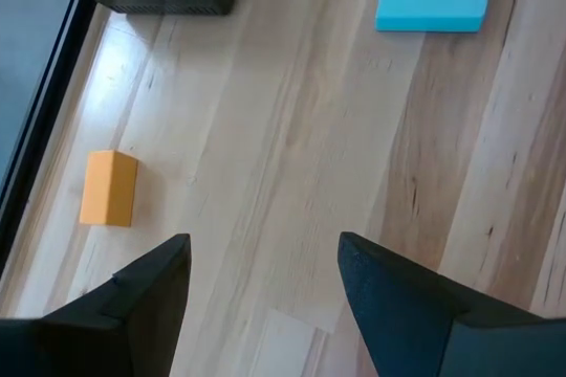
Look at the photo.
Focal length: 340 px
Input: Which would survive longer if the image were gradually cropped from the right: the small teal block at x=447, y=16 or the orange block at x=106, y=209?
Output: the orange block
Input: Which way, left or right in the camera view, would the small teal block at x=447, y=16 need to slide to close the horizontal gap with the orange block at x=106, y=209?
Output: left
